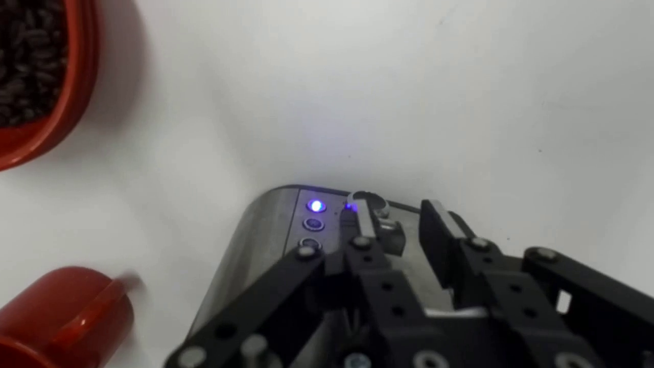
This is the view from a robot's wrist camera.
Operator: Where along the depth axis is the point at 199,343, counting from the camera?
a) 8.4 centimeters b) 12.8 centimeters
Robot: a
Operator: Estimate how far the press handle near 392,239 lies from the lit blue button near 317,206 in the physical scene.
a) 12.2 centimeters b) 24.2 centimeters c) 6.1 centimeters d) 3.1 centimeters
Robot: c
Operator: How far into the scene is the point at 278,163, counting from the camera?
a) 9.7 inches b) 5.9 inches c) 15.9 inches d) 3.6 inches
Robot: a
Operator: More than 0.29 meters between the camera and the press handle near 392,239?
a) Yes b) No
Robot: b
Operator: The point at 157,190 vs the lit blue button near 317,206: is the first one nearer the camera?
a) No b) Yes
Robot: a
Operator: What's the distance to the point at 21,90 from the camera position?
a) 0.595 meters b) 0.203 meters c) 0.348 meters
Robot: b
